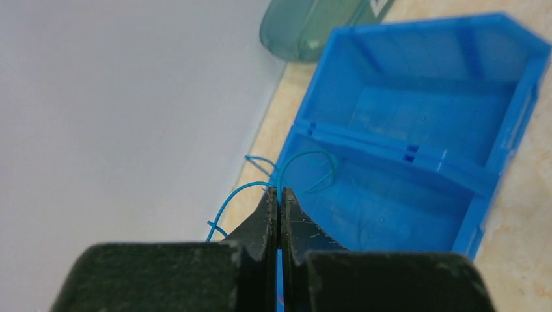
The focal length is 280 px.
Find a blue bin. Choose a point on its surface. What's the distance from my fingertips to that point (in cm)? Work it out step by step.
Where the fingertips would meet: pixel (280, 192), depth ≈ 14.9 cm
Blue bin: pixel (422, 94), depth ≈ 40.0 cm
Ahead = object depth − fingertip depth = 40.0 − 14.9 = 25.1 cm
Right of the fingertips ≈ 20.3 cm
Down from the fingertips ≈ -10.7 cm
Total distance = √(ahead² + right² + down²) = √(25.1² + 20.3² + (-10.7)²) = 34.0 cm
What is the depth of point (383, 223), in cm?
38.2
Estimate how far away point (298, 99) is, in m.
0.57
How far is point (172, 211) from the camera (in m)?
0.57
